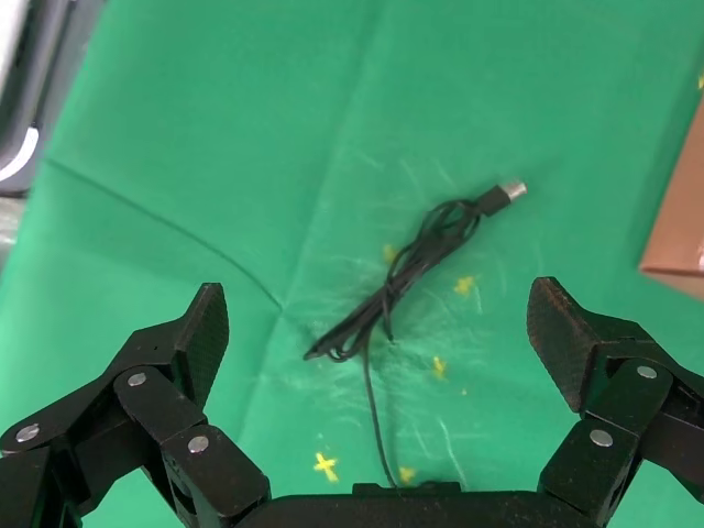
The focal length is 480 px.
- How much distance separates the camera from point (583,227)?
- Estimated at 13.2 in.
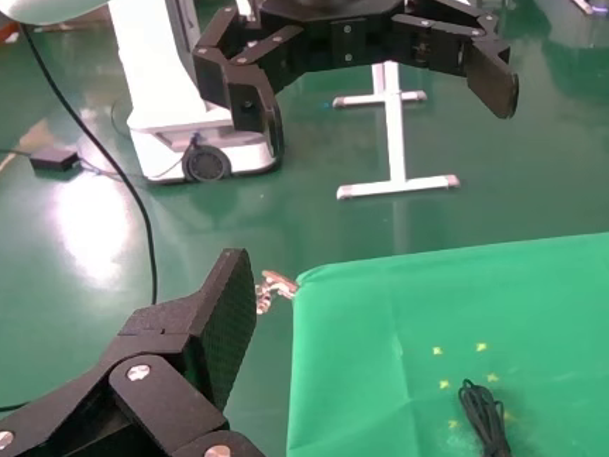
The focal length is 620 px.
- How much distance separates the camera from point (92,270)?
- Estimated at 48.9 in.
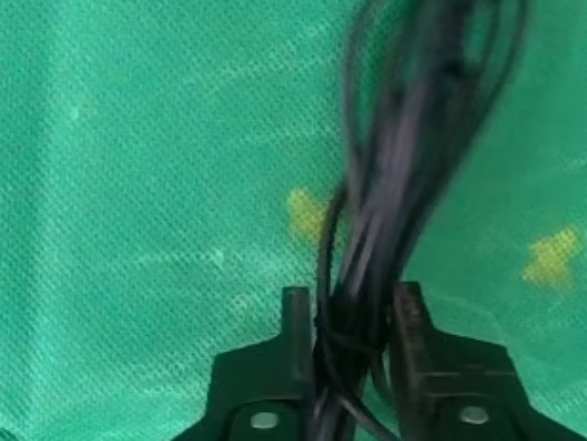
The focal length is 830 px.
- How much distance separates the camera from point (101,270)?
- Estimated at 6.0 in.
